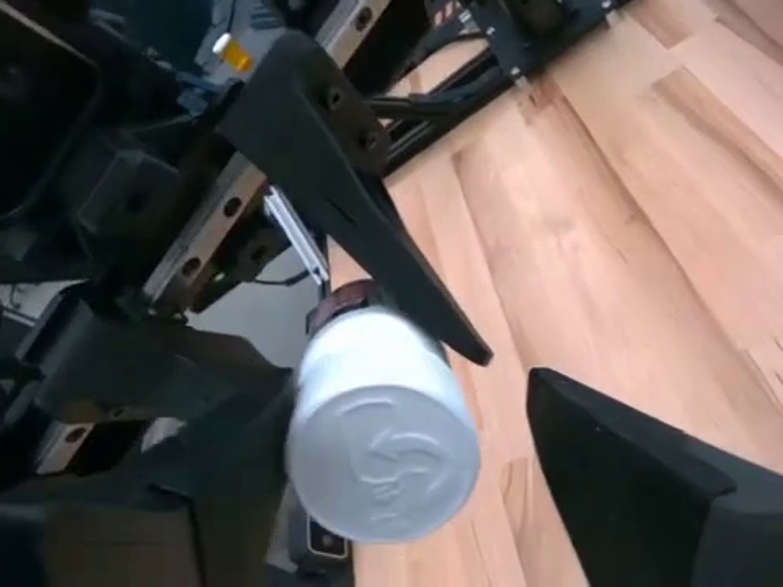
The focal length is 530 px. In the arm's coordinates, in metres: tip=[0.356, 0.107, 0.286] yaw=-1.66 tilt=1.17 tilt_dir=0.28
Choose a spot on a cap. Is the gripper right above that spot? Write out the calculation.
Cap: pixel (384, 432)
Going straight down, the gripper lands at: (418, 386)
Offset right in the picture ~ 0.006 m (as if seen from straight overhead; perspective puts the point's pixel left of the landing spot)
Offset up in the picture ~ -0.018 m
Picture right, in the arm's axes = (cos(yaw), sin(yaw)) = (cos(-1.66), sin(-1.66)) = (-0.089, -0.996)
Picture up, in the arm's axes = (-sin(yaw), cos(yaw)) = (0.996, -0.089)
Move = offset right * picture right + offset up * picture up = 0.006 * (-0.089, -0.996) + (-0.018) * (0.996, -0.089) = (-0.018, -0.004) m
New position = tip + move = (0.356, 0.107) + (-0.018, -0.004) = (0.338, 0.103) m
Length of the move = sqrt((-0.018)**2 + (-0.004)**2) = 0.018 m
Lined up (within 0.02 m)? 0.018 < 0.02, so yes
